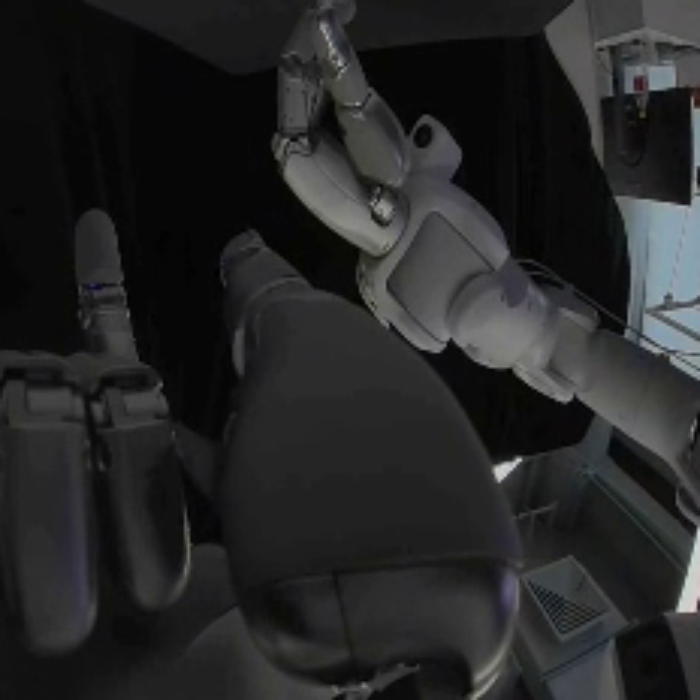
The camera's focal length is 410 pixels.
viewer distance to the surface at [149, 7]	0.364 meters
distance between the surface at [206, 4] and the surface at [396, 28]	0.332 meters
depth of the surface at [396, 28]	0.604 meters
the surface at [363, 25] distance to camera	0.576 meters
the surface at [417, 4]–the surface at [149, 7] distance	0.365 meters
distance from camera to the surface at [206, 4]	0.402 meters
